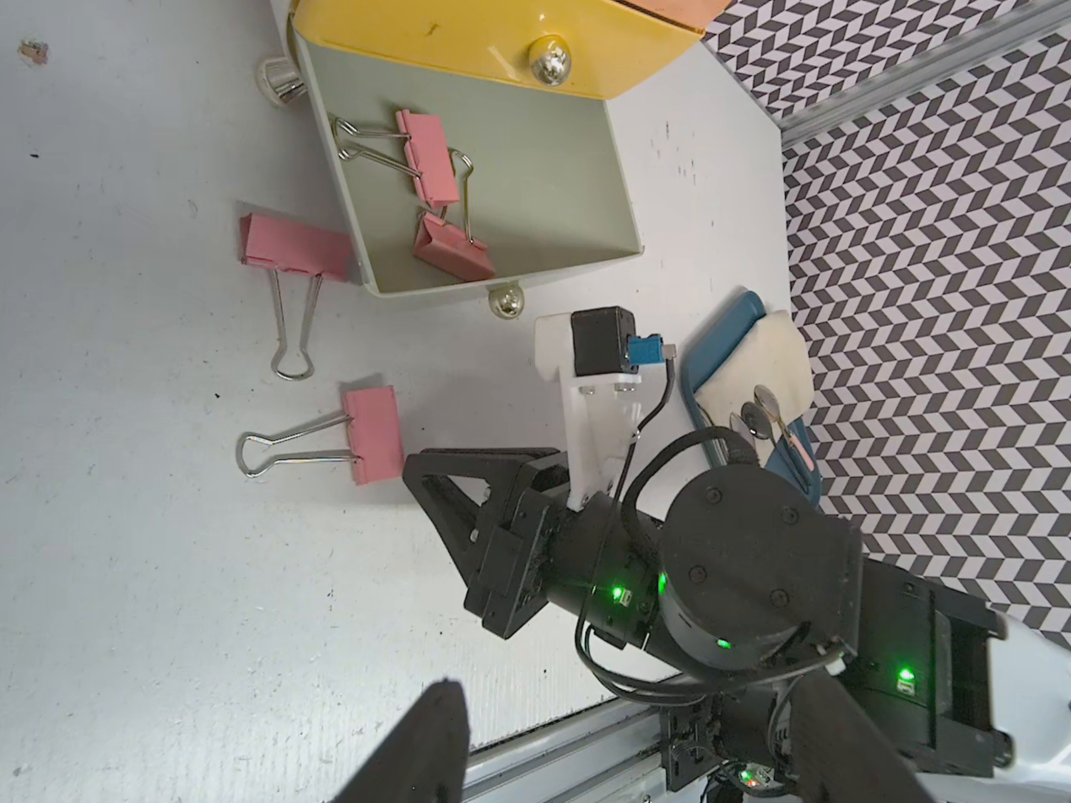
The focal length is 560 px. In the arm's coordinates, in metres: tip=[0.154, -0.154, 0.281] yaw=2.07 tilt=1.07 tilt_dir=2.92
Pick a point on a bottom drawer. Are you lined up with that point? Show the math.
Bottom drawer: pixel (553, 216)
Where the gripper would land if lowered straight down: (602, 691)
Offset right in the image: about 0.189 m (as if seen from straight overhead; perspective puts the point's pixel left of the landing spot)
Offset up in the image: about 0.230 m
Image right, in the arm's axes = (cos(yaw), sin(yaw)) = (cos(2.07), sin(2.07)) = (-0.479, 0.878)
Image up, in the arm's axes = (-sin(yaw), cos(yaw)) = (-0.878, -0.479)
Move = offset right * image right + offset up * image up = 0.189 * (-0.479, 0.878) + 0.230 * (-0.878, -0.479) = (-0.292, 0.056) m
New position = tip + move = (0.154, -0.154) + (-0.292, 0.056) = (-0.138, -0.098) m
Length of the move = sqrt((-0.292)^2 + 0.056^2) = 0.297 m
Lined up (within 0.02 m)? 0.297 >= 0.02, so no
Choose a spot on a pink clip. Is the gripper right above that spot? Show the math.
Pink clip: pixel (430, 160)
Where the gripper would land if lowered straight down: (602, 691)
Offset right in the image: about 0.098 m (as if seen from straight overhead; perspective puts the point's pixel left of the landing spot)
Offset up in the image: about 0.239 m
Image right, in the arm's axes = (cos(yaw), sin(yaw)) = (cos(2.07), sin(2.07)) = (-0.479, 0.878)
Image up, in the arm's axes = (-sin(yaw), cos(yaw)) = (-0.878, -0.479)
Move = offset right * image right + offset up * image up = 0.098 * (-0.479, 0.878) + 0.239 * (-0.878, -0.479) = (-0.257, -0.028) m
New position = tip + move = (0.154, -0.154) + (-0.257, -0.028) = (-0.103, -0.182) m
Length of the move = sqrt((-0.257)^2 + (-0.028)^2) = 0.259 m
Lined up (within 0.02 m)? 0.259 >= 0.02, so no
